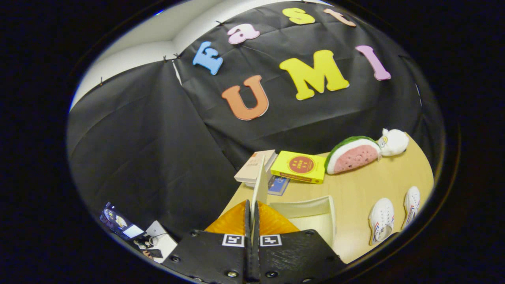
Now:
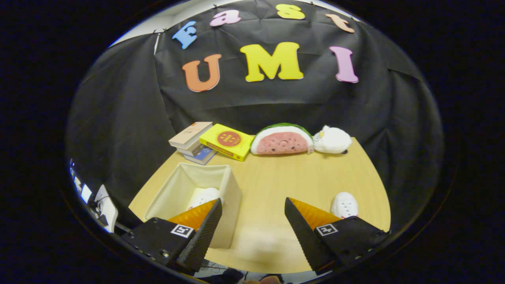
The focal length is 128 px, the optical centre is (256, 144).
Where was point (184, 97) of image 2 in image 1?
[234, 127]
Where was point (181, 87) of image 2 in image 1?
[228, 118]
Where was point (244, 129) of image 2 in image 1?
[308, 150]
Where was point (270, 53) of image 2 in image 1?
[311, 66]
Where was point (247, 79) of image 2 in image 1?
[298, 97]
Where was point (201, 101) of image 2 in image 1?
[254, 129]
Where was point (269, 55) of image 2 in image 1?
[310, 68]
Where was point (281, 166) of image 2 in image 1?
[360, 179]
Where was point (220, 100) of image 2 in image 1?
[277, 124]
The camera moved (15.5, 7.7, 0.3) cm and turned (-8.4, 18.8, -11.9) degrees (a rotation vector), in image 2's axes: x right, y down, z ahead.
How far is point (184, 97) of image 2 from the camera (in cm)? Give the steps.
In image 1: (234, 127)
Lens distortion: too large to triangulate
Depth ≈ 82.4 cm
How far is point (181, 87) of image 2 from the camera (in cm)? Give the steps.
In image 1: (228, 118)
Lens distortion: too large to triangulate
Depth ≈ 78.1 cm
